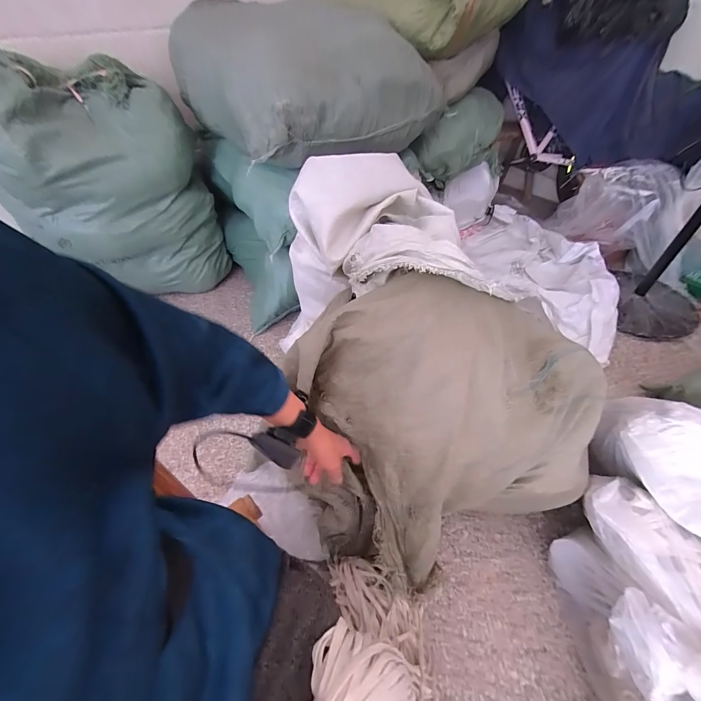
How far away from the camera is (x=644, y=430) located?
585 millimetres

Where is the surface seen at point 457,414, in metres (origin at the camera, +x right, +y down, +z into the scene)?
(0.169, 0.101, 0.506)

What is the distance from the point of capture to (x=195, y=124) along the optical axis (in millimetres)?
1265

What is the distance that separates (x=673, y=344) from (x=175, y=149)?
5.850 feet

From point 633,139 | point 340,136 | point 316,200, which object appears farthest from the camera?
point 633,139

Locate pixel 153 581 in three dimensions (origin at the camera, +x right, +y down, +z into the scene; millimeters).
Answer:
(-127, 149, 207)

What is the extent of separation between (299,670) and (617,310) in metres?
1.342

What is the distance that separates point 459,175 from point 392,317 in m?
1.054

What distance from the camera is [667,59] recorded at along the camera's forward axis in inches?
46.55

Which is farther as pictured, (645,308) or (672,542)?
(645,308)

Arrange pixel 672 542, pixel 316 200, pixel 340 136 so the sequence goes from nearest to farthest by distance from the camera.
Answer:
1. pixel 672 542
2. pixel 316 200
3. pixel 340 136

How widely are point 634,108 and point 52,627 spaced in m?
2.016

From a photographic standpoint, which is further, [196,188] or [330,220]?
[196,188]

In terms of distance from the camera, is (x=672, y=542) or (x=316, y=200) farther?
(x=316, y=200)

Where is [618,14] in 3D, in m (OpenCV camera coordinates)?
(0.976, -1.227, 1.168)

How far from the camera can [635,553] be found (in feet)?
1.684

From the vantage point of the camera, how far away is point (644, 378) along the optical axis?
102.0 centimetres

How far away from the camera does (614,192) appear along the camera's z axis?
119.4 centimetres

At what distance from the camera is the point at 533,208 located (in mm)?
1731

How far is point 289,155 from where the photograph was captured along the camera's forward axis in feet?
2.963

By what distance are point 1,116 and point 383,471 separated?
4.654 ft

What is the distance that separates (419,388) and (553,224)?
1.374 meters

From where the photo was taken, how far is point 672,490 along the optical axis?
0.533 m
